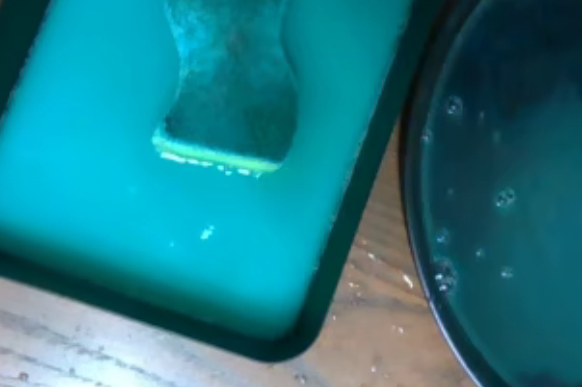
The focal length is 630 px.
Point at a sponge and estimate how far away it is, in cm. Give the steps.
Pixel: (228, 66)
Edges: (176, 42), (285, 48)
Apparent size = sqrt((285 - 176)^2 + (48 - 42)^2) = 109 px
Actual size ≈ 5.4 cm
Depth = focal length * actual size / apparent size = 630 * 5.4 / 109 = 31.2 cm
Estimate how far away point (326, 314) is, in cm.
33.1
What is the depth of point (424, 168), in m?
0.35
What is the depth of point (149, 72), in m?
0.32
